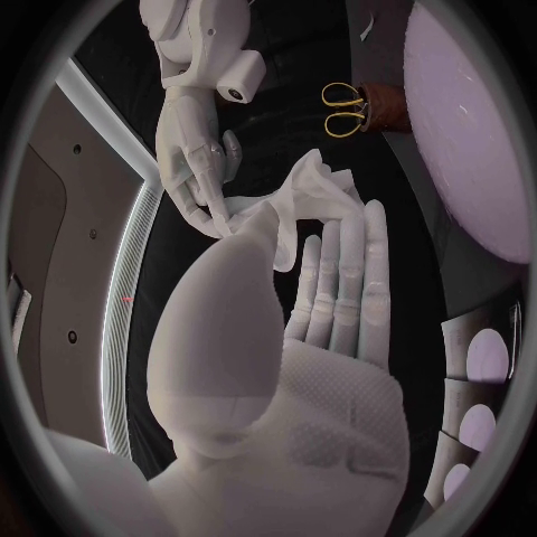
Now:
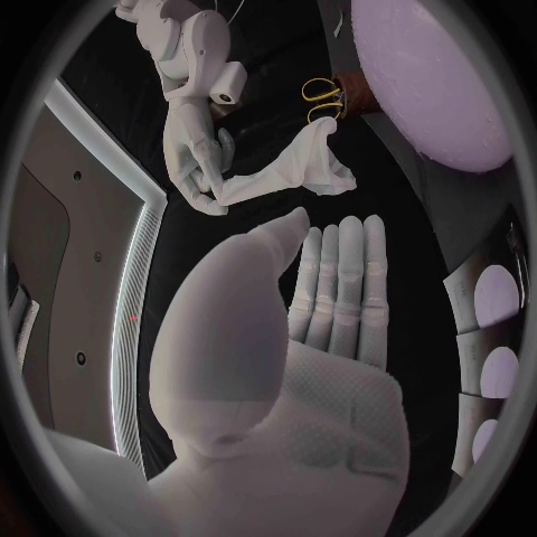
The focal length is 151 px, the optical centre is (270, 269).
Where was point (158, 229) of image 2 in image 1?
[156, 210]
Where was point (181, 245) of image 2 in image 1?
[179, 229]
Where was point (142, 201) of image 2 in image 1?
[142, 180]
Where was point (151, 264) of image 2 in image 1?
[147, 244]
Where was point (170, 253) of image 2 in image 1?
[167, 236]
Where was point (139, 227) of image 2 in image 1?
[137, 205]
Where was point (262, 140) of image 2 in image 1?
[271, 131]
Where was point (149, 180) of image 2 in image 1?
[150, 158]
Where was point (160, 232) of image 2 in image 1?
[158, 212]
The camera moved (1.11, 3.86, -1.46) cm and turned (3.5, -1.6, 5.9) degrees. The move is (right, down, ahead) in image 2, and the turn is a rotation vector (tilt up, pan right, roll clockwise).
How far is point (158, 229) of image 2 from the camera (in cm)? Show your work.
In image 1: (156, 210)
Lens distortion: too large to triangulate
Depth ≈ 123.1 cm
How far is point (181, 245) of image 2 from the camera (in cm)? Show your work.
In image 1: (179, 229)
Lens distortion: too large to triangulate
Depth ≈ 97.6 cm
